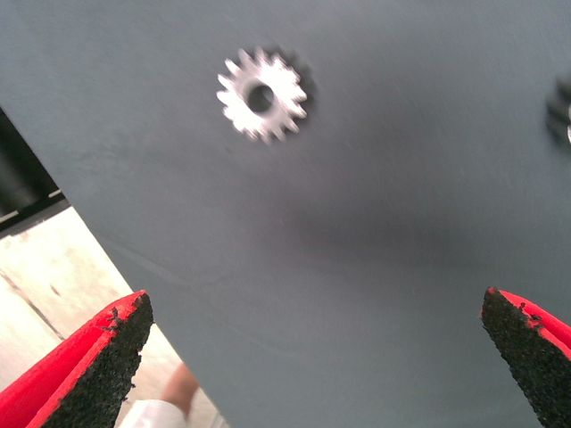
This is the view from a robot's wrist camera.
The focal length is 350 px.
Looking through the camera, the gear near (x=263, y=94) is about 16.6 cm away.
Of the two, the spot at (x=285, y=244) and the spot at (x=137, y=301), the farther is the spot at (x=285, y=244).
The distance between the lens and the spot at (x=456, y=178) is 17.2 cm.
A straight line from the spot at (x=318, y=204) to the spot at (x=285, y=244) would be 3.8 cm long.
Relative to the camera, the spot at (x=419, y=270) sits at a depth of 20.2 cm.
